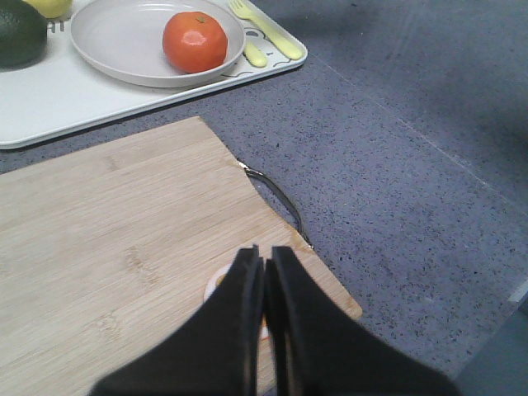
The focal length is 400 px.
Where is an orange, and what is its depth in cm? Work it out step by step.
Position in the image: (195, 39)
Opposite edges: (162, 42), (227, 42)
Span in the image = 227 - 162 = 65 px
True span ≈ 6.8 cm
Depth = focal length × true span / span in the image = 400 × 6.8 / 65 = 41.8 cm
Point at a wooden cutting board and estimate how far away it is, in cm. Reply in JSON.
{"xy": [118, 230], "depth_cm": 30.1}
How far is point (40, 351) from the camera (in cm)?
24.0
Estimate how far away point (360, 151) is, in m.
0.42
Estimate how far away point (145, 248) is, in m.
0.29
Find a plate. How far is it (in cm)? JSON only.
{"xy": [116, 33], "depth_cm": 50.2}
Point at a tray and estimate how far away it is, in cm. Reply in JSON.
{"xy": [58, 96], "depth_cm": 40.7}
